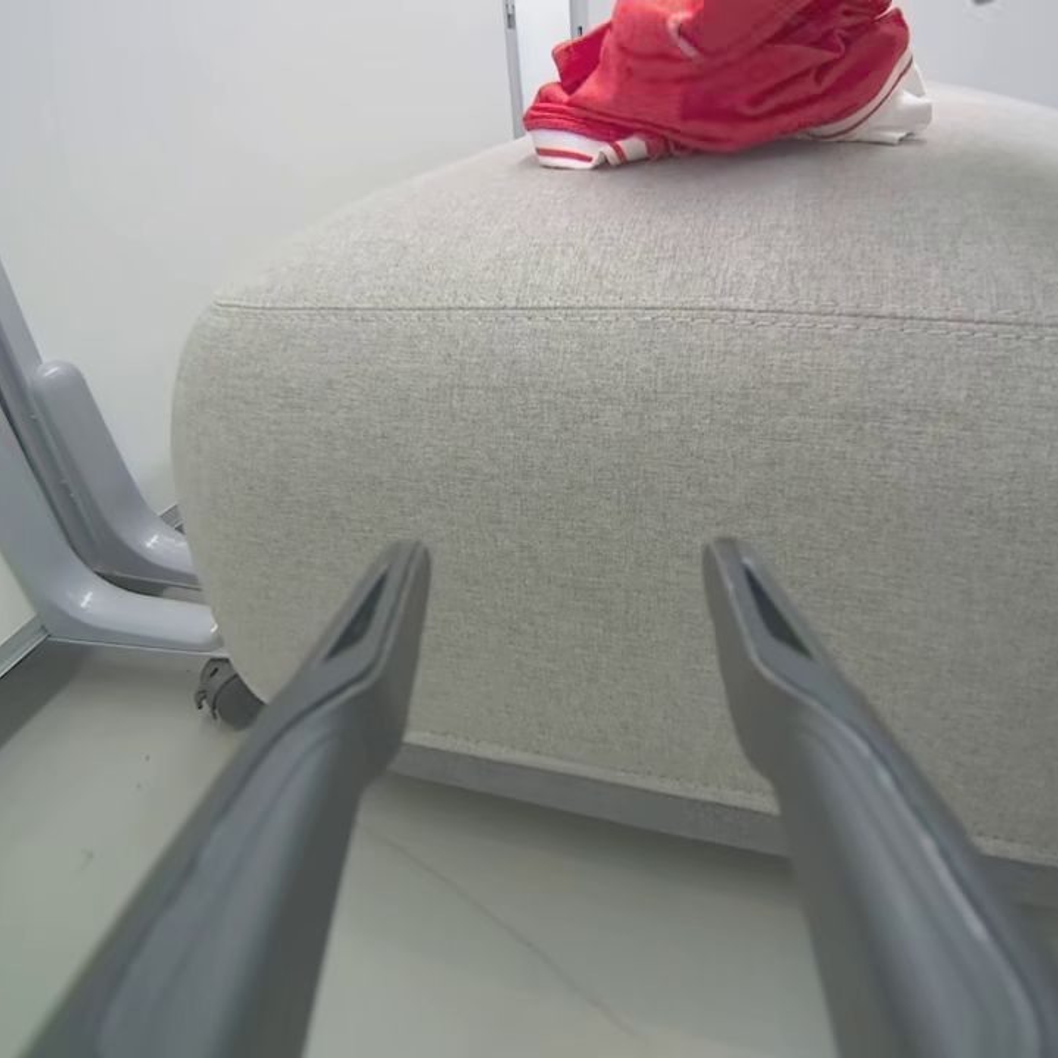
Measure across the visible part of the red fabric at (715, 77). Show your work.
Real size ≈ 15.8 cm
Edges: (560, 77), (888, 77)
Size in pixels = 888 - 560 = 328 px
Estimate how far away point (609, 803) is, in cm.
36.4
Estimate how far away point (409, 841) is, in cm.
44.4
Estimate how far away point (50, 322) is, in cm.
52.1
